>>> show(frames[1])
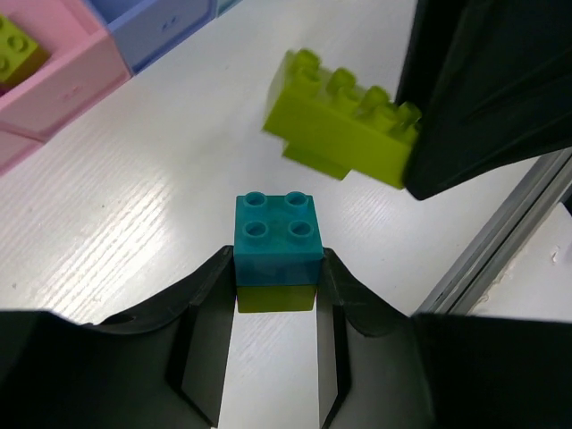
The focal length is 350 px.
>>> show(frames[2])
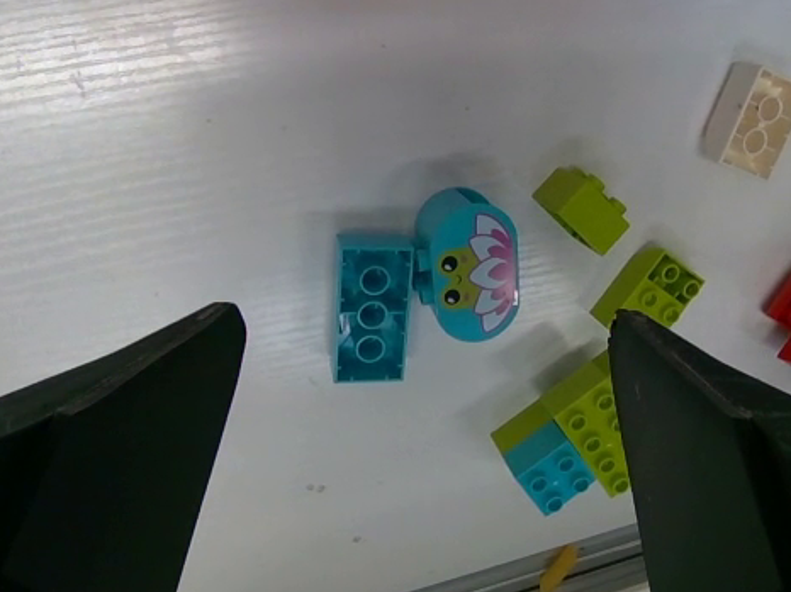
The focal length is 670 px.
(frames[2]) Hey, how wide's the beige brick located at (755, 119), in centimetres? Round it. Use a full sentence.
Width-wise, the beige brick located at (755, 119) comes in at 4 cm.
